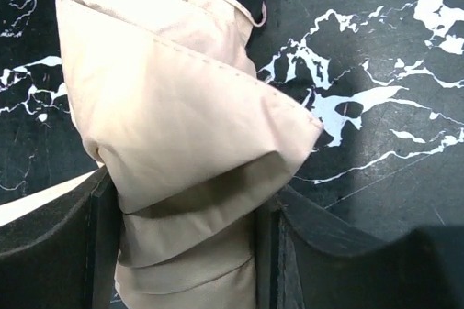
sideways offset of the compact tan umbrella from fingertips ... right 0.2 inches
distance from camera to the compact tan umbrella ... 3.3 inches
